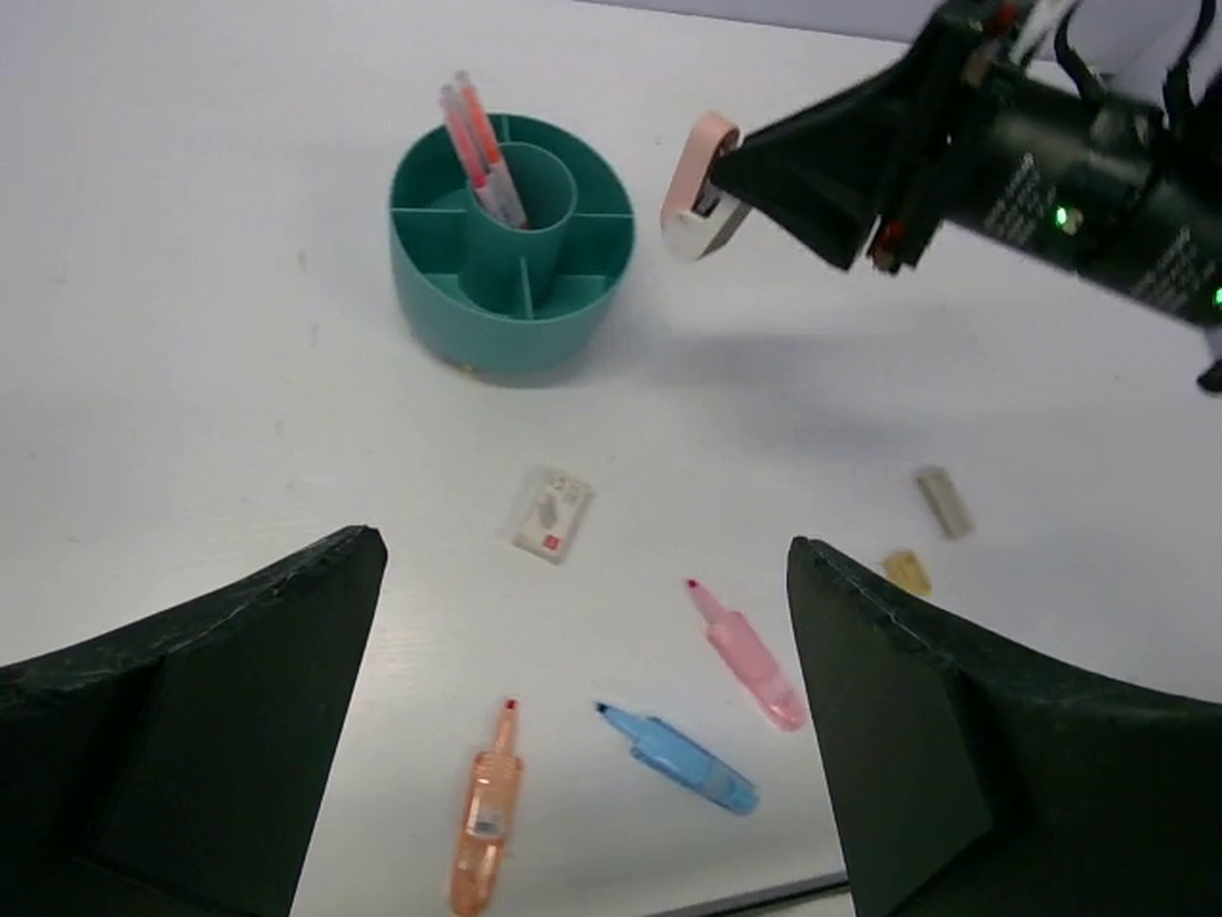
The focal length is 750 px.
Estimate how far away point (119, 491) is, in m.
0.433
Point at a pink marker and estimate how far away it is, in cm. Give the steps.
Pixel: (732, 635)
Edges: (689, 579), (799, 725)
Apparent span = √((799 − 689)² + (725 − 579)²) = 183 px
Physical span ≈ 11.8 cm
Distance from the camera = focal length × physical span / apparent span = 750 × 11.8 / 183 = 48.4 cm
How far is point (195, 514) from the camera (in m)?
0.439
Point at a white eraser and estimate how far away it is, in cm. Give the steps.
Pixel: (545, 533)
Edges: (536, 552), (572, 476)
Apparent span = √((572 − 536)² + (552 − 476)²) = 84 px
Physical span ≈ 5.5 cm
Distance from the camera = focal length × physical span / apparent span = 750 × 5.5 / 84 = 49.1 cm
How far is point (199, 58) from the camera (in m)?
0.534
